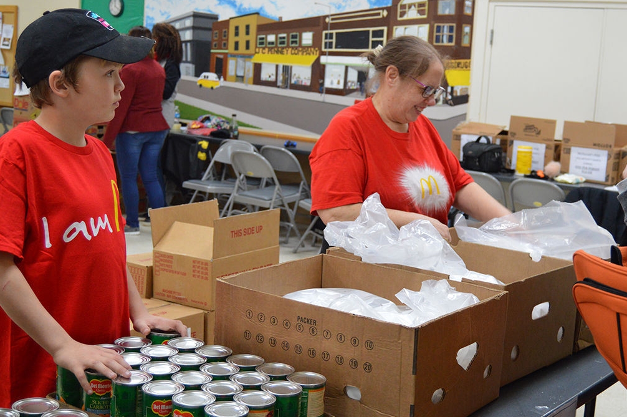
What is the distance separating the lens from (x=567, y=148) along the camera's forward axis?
5.30m

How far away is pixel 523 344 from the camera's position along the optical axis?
63.0 inches

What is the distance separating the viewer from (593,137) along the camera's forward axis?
5181 mm

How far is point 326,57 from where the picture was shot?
6967 millimetres

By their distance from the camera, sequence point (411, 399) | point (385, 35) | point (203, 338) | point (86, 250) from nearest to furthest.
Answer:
point (411, 399), point (86, 250), point (203, 338), point (385, 35)

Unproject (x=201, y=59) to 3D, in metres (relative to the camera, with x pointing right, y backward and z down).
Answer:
(-1.22, -7.89, -1.62)

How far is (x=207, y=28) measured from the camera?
7748mm

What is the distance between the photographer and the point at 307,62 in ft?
23.3

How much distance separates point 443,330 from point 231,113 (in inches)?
261

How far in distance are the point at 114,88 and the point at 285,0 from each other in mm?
5933

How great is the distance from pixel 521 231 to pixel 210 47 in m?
6.24

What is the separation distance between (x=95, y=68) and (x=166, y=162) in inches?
227

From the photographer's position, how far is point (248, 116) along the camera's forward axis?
298 inches

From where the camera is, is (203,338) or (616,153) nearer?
(203,338)

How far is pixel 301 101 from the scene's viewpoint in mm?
7169

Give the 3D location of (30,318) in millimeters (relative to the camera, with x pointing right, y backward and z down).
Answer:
(-517, -1352, 202)

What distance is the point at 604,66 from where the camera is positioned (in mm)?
5556

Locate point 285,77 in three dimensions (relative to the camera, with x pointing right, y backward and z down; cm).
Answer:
(-28, -729, -132)

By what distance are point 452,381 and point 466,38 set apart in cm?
524

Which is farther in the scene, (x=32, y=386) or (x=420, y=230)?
(x=420, y=230)

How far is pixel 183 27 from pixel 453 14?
125 inches

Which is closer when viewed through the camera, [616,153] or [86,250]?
[86,250]

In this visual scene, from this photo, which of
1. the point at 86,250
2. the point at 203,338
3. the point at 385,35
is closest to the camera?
the point at 86,250
